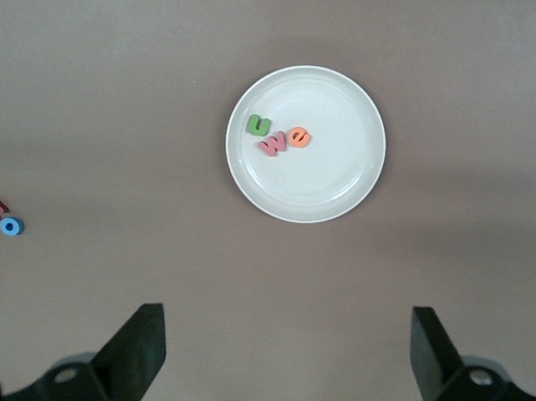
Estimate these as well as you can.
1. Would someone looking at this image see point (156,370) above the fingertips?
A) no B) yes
A
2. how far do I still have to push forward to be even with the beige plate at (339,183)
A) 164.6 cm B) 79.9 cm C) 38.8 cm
C
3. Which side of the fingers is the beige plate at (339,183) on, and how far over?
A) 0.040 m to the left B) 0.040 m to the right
B
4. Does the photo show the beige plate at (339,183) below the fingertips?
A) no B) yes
A
